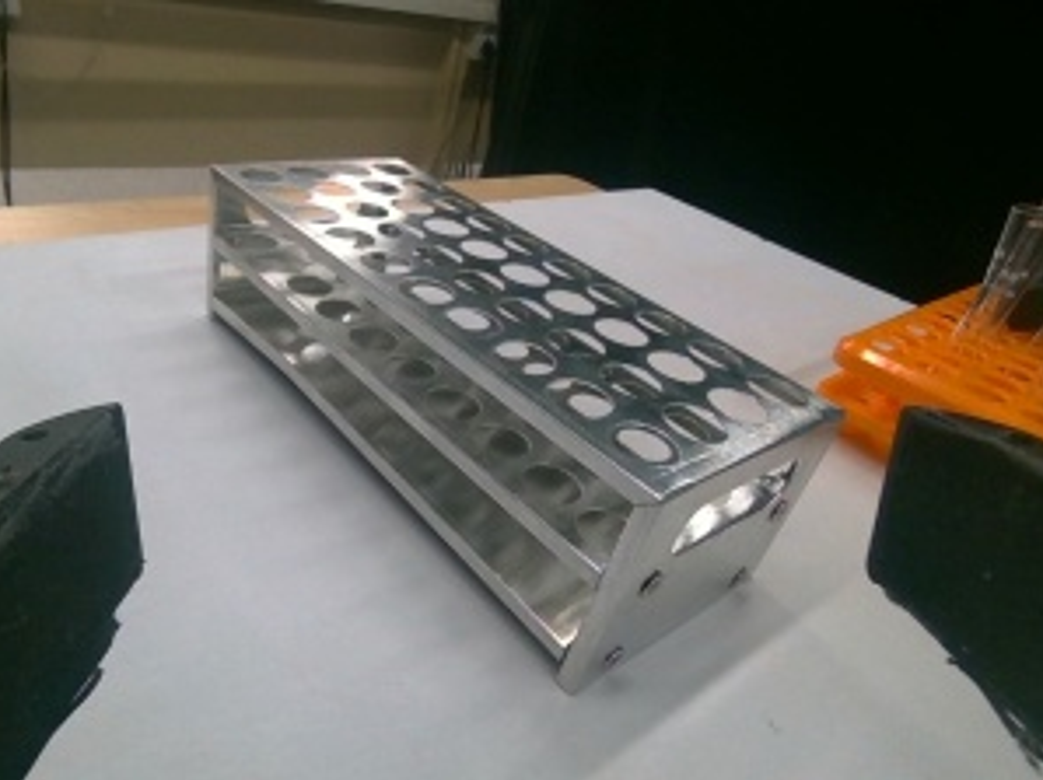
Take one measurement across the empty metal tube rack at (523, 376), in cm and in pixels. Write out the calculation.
True span ≈ 25.9 cm
Opposite edges: (208, 267), (750, 574)
Span in the image = √((750 − 208)² + (574 − 267)²) = 623 px
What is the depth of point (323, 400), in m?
0.296
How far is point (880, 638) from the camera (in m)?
0.260
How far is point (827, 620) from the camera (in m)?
0.263
